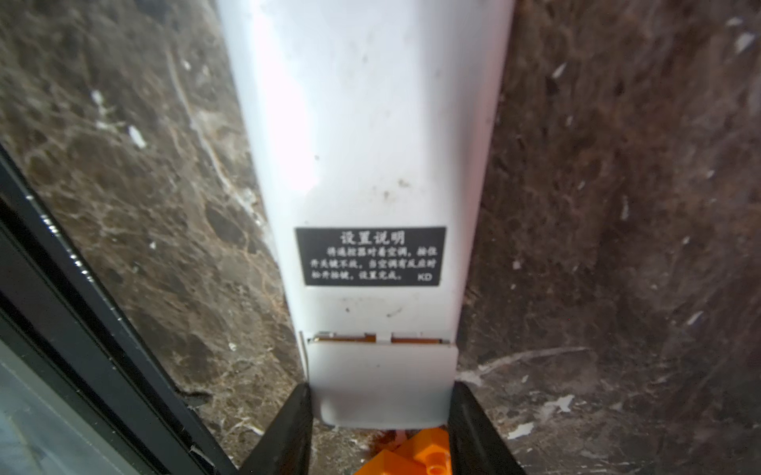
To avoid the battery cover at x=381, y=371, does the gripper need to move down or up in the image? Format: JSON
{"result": "down"}
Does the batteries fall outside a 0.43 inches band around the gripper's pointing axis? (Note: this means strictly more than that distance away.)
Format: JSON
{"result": true}
